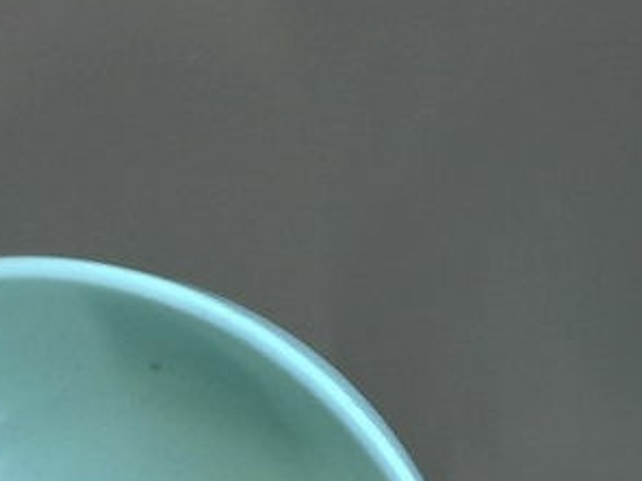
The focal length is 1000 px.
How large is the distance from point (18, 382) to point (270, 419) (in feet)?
0.15

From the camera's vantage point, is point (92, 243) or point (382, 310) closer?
point (382, 310)

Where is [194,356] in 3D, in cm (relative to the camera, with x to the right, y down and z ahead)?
(-2.4, 2.2, 19.5)

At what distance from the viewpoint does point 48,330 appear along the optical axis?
0.19 metres

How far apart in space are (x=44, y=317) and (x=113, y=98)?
70 mm

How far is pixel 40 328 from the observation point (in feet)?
0.62

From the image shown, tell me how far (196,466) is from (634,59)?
11.6cm

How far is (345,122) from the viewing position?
0.711ft

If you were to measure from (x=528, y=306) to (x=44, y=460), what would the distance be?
0.10 meters

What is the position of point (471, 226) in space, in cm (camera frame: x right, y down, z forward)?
(3.2, -0.3, 20.9)

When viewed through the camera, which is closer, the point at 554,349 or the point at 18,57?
the point at 554,349

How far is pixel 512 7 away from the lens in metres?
0.20

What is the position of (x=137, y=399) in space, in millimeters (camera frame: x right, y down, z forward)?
(-35, 30, 197)

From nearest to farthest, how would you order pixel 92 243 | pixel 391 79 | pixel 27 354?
pixel 27 354
pixel 391 79
pixel 92 243

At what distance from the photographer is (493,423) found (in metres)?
0.21

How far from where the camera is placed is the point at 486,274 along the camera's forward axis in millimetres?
209

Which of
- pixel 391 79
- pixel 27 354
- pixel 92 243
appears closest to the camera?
pixel 27 354

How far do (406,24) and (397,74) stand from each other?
0.035ft

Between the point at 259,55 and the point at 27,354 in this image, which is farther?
the point at 259,55

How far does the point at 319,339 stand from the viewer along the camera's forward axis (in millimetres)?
226

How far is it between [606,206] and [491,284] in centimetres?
2.9

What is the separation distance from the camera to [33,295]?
18.6 cm

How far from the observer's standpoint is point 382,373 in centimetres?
22.1
